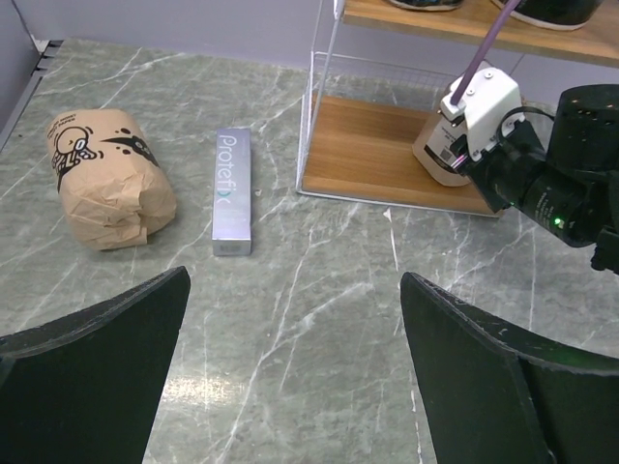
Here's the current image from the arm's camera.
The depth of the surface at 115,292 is 405 mm.
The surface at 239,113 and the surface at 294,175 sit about 137 mm from each other.
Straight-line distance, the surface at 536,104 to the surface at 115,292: 768 mm.
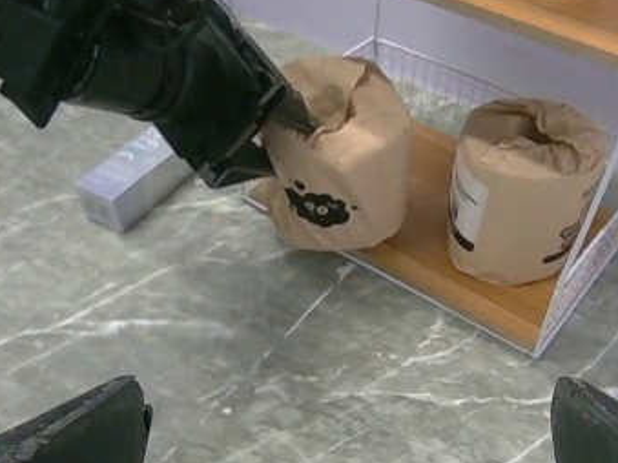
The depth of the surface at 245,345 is 547 mm.
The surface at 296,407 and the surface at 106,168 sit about 278 mm from each other.
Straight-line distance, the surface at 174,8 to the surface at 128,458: 280 mm.
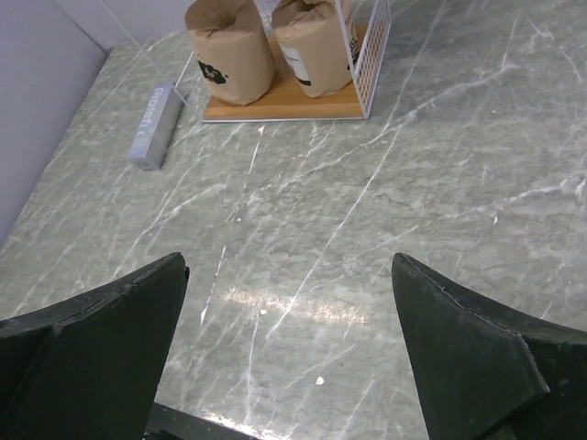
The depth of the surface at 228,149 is 590 mm.
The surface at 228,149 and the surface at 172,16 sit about 418 mm from each other.
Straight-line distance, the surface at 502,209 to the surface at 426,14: 359 mm.
